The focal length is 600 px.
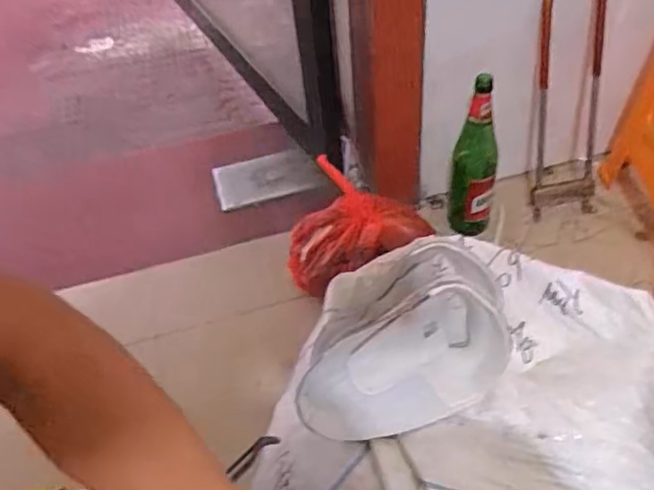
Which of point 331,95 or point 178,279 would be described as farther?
point 331,95

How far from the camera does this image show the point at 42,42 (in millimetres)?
1473

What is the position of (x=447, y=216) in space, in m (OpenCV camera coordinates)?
(0.205, -0.047, 0.993)

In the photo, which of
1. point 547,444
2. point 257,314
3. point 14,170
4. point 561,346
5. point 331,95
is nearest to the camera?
point 547,444

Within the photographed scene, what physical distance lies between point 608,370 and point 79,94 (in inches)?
46.90

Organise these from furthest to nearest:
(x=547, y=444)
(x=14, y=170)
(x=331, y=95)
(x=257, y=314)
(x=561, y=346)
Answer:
(x=14, y=170), (x=331, y=95), (x=257, y=314), (x=561, y=346), (x=547, y=444)

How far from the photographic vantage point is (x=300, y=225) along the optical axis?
929 millimetres

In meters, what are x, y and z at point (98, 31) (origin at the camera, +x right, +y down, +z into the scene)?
(-0.517, -0.487, 1.432)

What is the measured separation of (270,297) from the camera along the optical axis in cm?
91.6

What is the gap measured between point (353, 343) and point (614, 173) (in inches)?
26.44

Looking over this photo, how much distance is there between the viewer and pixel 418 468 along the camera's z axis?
625mm

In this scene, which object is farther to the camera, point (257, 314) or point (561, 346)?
point (257, 314)

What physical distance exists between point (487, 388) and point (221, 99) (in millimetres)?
871

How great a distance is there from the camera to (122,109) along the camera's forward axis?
1.33 metres

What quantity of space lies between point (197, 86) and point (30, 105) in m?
0.37

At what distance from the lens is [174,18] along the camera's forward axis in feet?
4.72

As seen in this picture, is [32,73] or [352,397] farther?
[32,73]

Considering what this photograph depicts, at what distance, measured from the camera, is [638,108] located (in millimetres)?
993

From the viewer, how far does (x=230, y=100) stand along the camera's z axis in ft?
4.20

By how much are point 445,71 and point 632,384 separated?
2.017 ft

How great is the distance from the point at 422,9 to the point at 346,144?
467 mm

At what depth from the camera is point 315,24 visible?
3.137 ft

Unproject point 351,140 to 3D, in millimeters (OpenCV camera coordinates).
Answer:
(52, -212, 1226)
